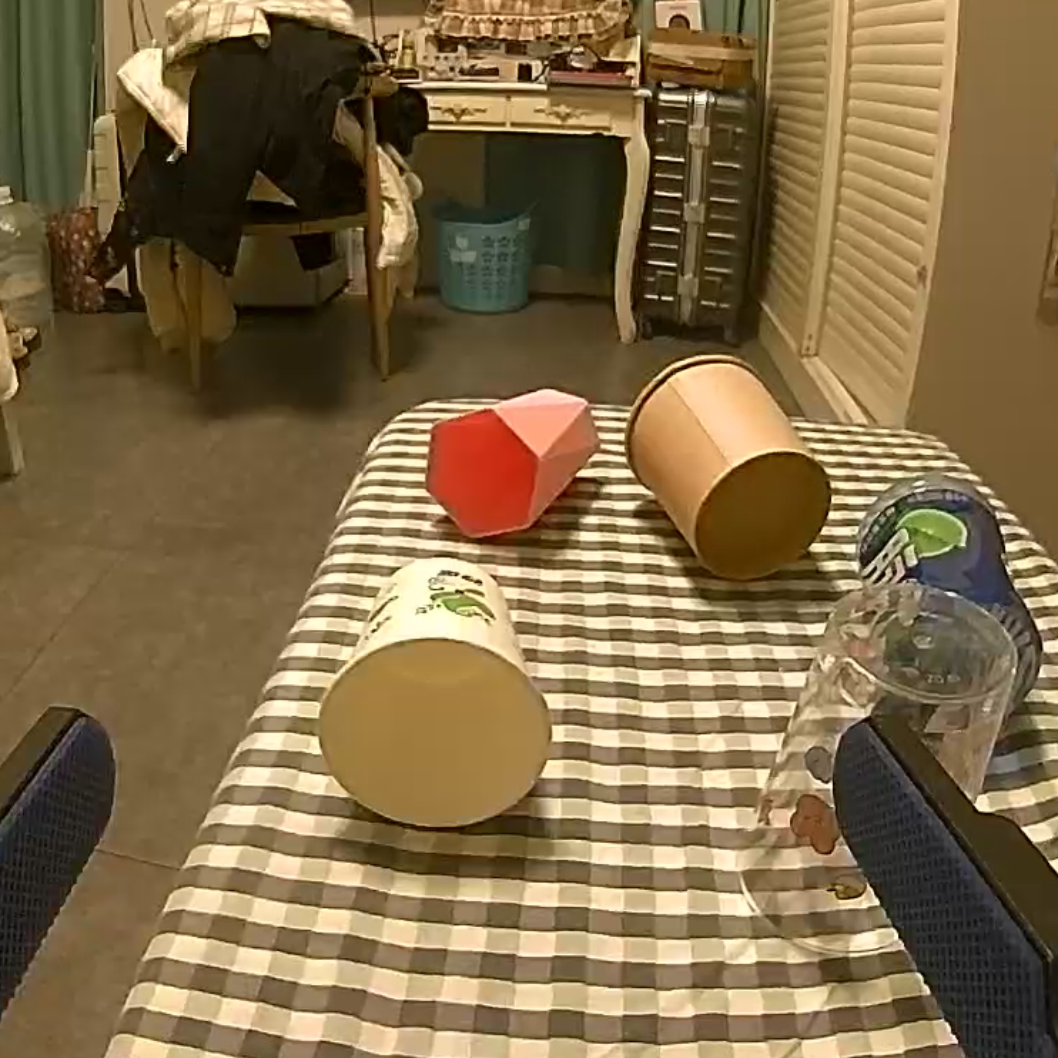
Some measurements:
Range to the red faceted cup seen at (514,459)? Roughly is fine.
About 424 millimeters
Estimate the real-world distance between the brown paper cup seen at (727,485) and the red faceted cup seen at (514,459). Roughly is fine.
About 103 millimeters
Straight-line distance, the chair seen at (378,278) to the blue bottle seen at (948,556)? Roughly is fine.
About 1807 millimeters
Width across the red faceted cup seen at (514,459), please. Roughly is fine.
About 62 millimeters
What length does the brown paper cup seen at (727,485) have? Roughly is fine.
About 118 millimeters
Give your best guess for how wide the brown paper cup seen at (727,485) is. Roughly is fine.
About 75 millimeters
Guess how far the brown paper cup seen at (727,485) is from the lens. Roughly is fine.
About 386 millimeters
